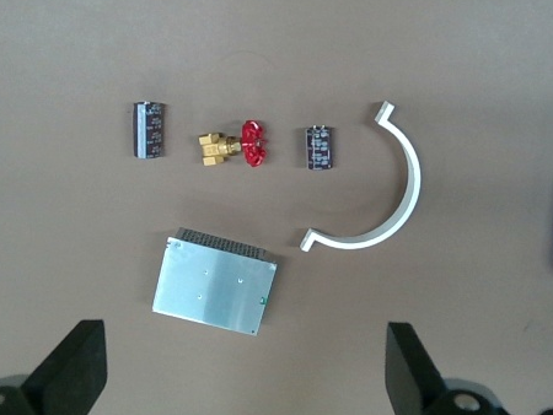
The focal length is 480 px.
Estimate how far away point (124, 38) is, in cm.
53.6
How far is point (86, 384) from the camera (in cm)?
13.6
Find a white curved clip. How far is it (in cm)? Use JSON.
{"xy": [396, 221], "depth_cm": 56.2}
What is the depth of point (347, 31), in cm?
53.6
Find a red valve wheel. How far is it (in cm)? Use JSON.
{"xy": [253, 141], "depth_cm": 51.8}
